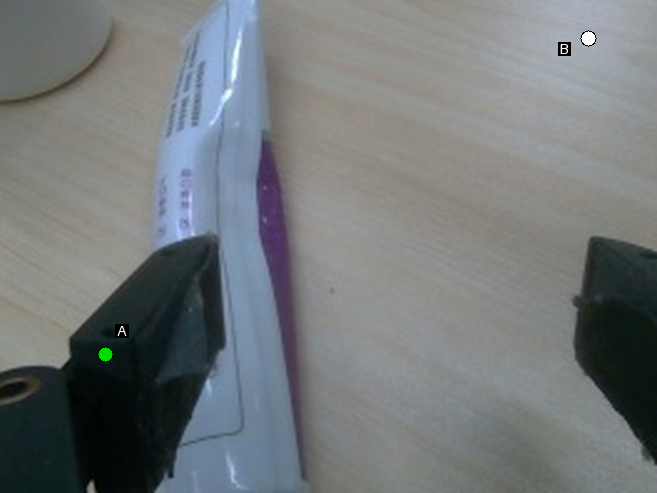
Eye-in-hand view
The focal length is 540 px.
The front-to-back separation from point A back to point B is 13.4 cm.
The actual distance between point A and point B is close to 20.4 cm.
